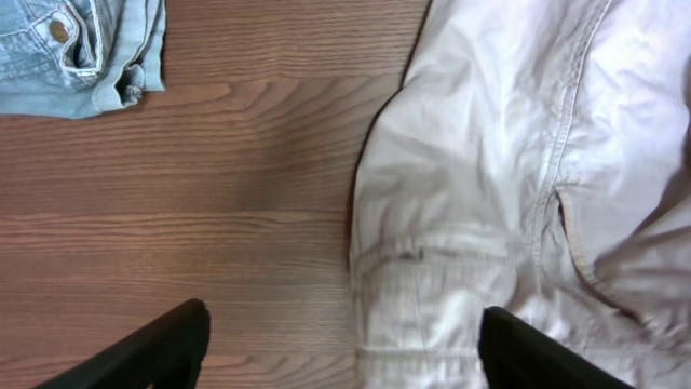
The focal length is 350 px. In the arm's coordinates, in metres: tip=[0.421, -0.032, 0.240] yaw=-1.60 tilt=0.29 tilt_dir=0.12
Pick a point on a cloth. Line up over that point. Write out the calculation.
Cloth: pixel (522, 206)
Spot straight below the gripper: (357, 186)
Offset right in the picture ~ 0.157 m
Offset up in the picture ~ -0.015 m
Picture right, in the arm's axes = (cos(yaw), sin(yaw)) = (cos(-1.60), sin(-1.60)) = (-0.029, -1.000)
Picture up, in the arm's axes = (-sin(yaw), cos(yaw)) = (1.000, -0.029)
Move = offset right * picture right + offset up * picture up = 0.157 * (-0.029, -1.000) + (-0.015) * (1.000, -0.029) = (-0.020, -0.157) m
Target = tip + move = (0.421, -0.032) + (-0.020, -0.157) = (0.401, -0.189) m
Distance to move = sqrt((-0.020)**2 + (-0.157)**2) = 0.158 m
Already lined up (within 0.02 m)? 0.158 >= 0.02, so no
